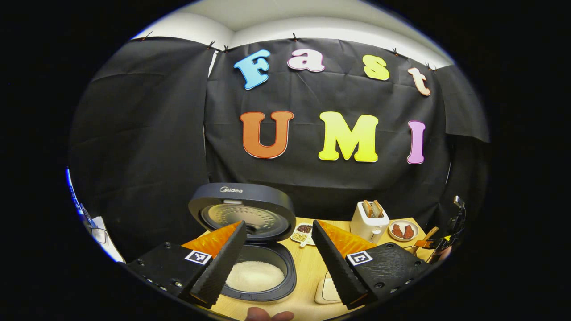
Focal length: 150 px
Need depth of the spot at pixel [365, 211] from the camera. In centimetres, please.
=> That's 50.2 cm.
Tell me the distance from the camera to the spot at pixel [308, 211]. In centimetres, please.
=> The spot at pixel [308, 211] sits about 81.0 cm away.
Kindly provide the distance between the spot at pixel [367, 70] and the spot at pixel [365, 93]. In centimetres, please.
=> Straight line: 20.2 cm.
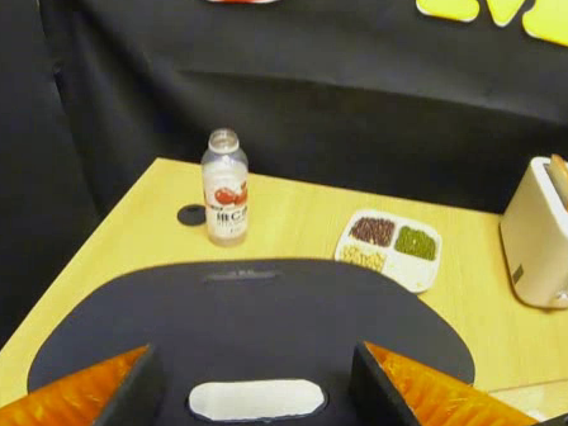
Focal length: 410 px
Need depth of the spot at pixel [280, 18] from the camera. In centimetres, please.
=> That's 64.0 cm.
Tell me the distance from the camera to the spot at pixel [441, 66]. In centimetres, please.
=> The spot at pixel [441, 66] sits about 64.3 cm away.
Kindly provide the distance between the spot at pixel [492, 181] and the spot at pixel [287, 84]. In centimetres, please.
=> Straight line: 47.0 cm.
